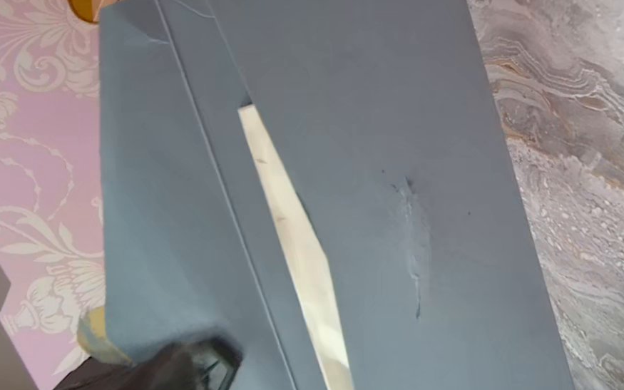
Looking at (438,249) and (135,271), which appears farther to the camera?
(135,271)

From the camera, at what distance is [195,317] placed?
0.208 m

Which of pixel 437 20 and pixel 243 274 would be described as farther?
pixel 243 274

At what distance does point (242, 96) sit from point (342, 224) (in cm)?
5.6

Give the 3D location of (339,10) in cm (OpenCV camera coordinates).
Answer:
(0.9, -6.0, 16.2)

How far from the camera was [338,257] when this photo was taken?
178mm

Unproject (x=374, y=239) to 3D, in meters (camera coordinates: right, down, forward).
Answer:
(0.023, 0.014, 0.175)

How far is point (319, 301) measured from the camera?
7.72 inches

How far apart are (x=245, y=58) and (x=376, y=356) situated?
4.29 inches

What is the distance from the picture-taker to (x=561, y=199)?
0.246 m

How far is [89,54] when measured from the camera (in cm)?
61.1

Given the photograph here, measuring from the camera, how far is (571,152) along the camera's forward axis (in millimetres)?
226

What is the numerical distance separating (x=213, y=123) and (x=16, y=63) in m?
0.506

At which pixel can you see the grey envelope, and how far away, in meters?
(404, 122), 0.167 meters

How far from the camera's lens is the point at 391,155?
0.555ft

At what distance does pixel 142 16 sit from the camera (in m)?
0.178

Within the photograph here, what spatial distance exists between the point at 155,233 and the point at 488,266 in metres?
0.124

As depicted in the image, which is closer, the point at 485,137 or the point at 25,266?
the point at 485,137
